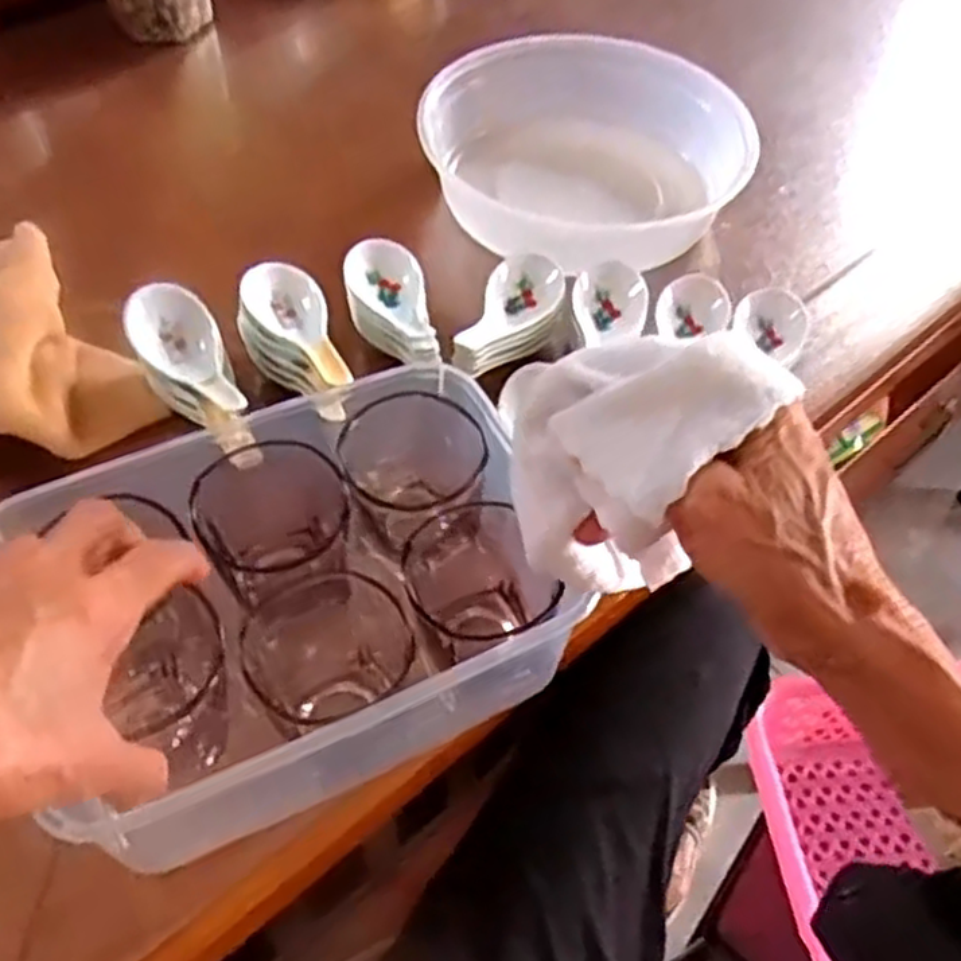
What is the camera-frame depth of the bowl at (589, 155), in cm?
70.4
